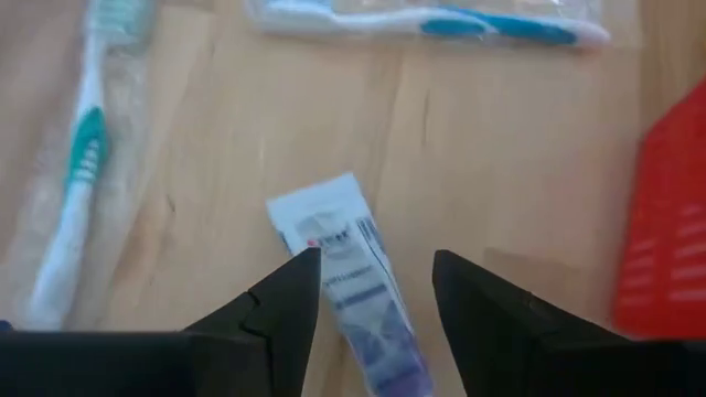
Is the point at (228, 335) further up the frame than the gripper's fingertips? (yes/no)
no
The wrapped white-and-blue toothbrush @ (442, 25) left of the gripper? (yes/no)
no
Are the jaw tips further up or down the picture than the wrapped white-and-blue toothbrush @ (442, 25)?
down
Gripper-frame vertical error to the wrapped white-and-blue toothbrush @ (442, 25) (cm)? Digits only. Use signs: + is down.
-7.3
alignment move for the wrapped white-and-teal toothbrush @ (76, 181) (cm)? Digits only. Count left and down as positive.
(11.4, -1.6)
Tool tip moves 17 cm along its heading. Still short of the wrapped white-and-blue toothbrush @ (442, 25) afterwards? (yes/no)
no
